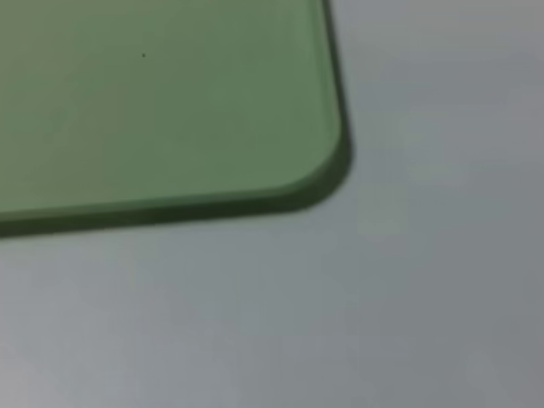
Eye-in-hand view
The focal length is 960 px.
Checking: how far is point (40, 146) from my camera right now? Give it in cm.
44.5 centimetres
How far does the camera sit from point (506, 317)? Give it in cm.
39.2 centimetres
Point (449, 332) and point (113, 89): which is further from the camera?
point (113, 89)
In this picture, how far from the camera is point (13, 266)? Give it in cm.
42.3 centimetres
